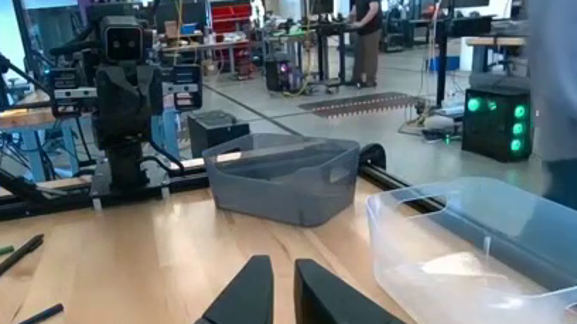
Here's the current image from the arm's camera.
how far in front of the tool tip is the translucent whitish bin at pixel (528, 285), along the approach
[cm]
I'd say 26 centimeters.
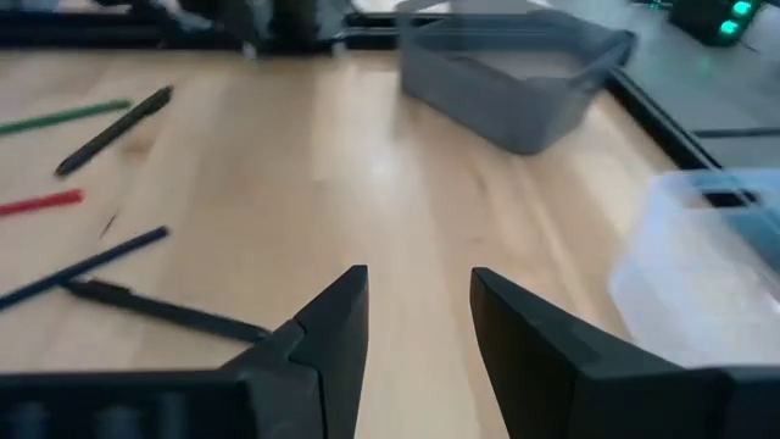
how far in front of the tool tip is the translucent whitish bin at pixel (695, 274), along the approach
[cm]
I'd say 14 centimeters.
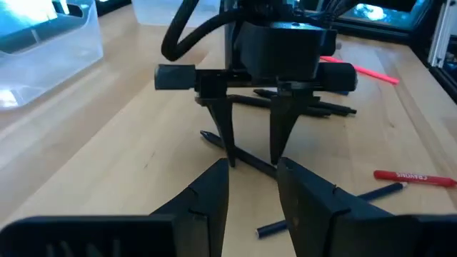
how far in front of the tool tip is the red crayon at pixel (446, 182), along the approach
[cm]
I'd say 12 centimeters.
